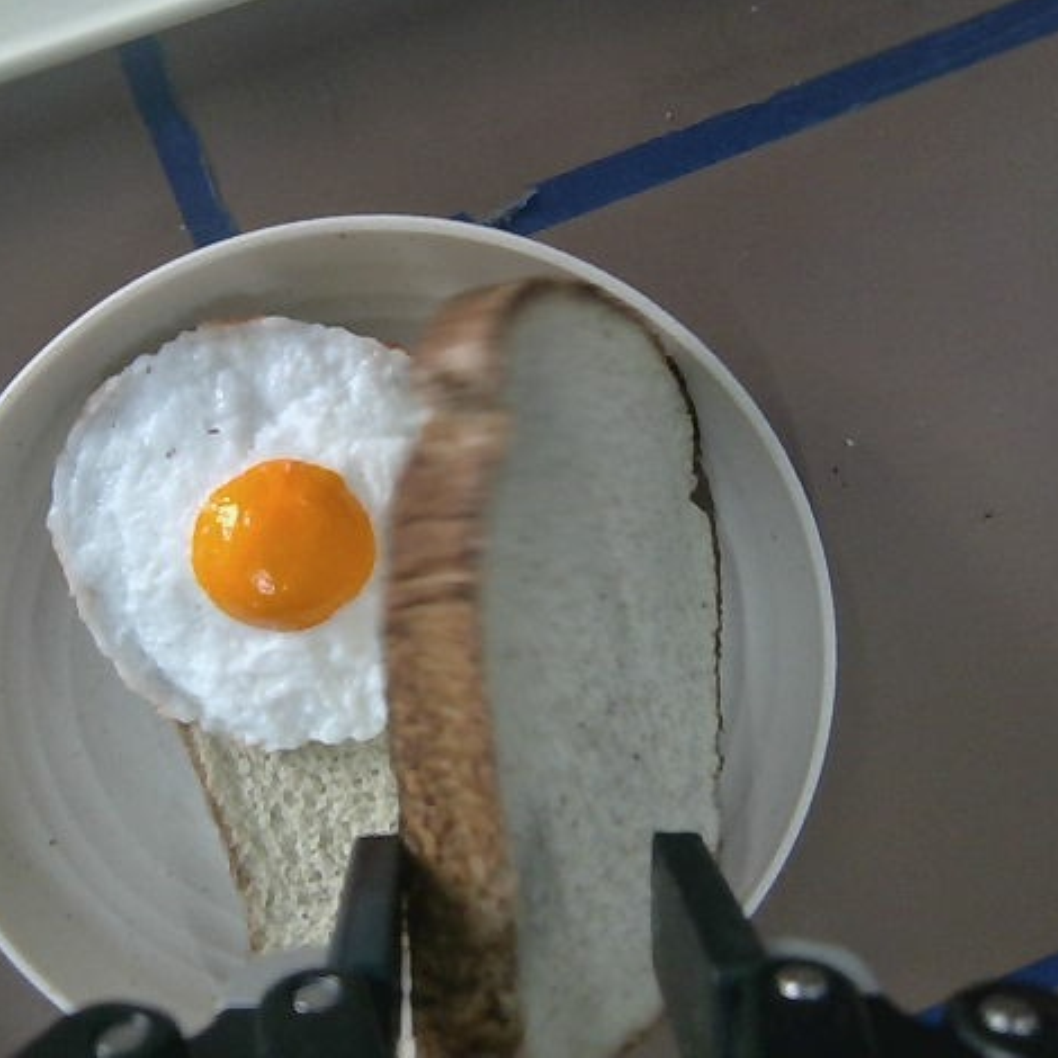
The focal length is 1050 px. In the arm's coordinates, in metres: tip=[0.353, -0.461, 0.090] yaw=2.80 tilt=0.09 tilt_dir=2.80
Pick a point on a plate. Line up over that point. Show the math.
Plate: at (64, 804)
Going straight down, the gripper lands at: (527, 894)
Gap right in the picture ≈ -0.092 m
Gap up in the picture ≈ -0.014 m (measured parallel to the ground, though from here the point appears above the landing spot)
Picture right, in the arm's axes = (cos(yaw), sin(yaw)) = (cos(2.80), sin(2.80)) = (-0.942, 0.335)
Picture up, in the arm's axes = (-sin(yaw), cos(yaw)) = (-0.335, -0.942)
Move = gap right * picture right + gap up * picture up = -0.092 * (-0.942, 0.335) + (-0.014) * (-0.335, -0.942) = (0.091, -0.018) m
Target = tip + move = (0.353, -0.461) + (0.091, -0.018) = (0.444, -0.479) m
Distance to move = sqrt(0.091^2 + (-0.018)^2) = 0.093 m
Lined up before moving (within 0.02 m)? 0.093 >= 0.02, so no
